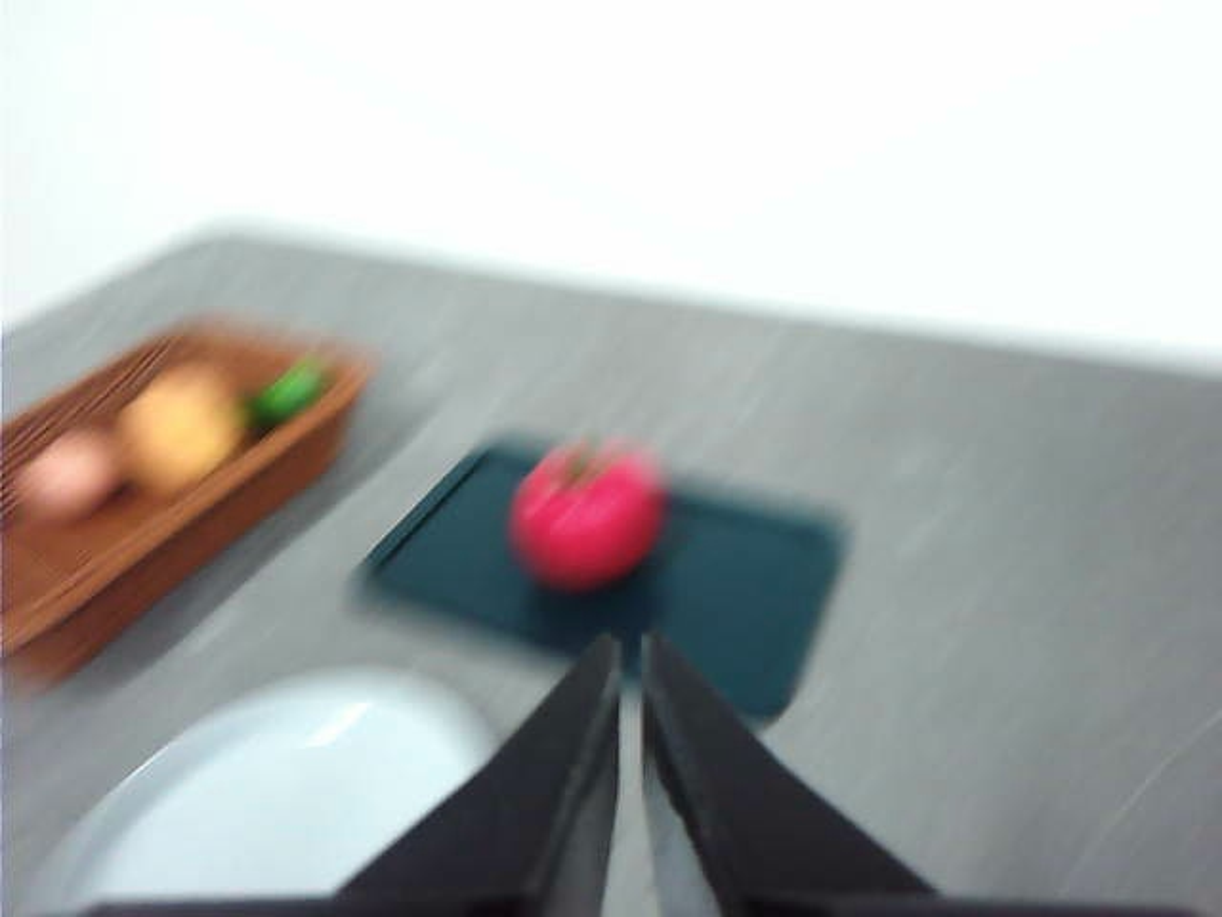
After trading the spots of the glossy red tomato near column 587, row 511 and the egg near column 69, row 478, which way would the egg near column 69, row 478 have moved in the picture, right or left? right
If the glossy red tomato near column 587, row 511 rolls and bumps the egg near column 69, row 478, does the egg near column 69, row 478 get pushed right or left as the camera sees it? left
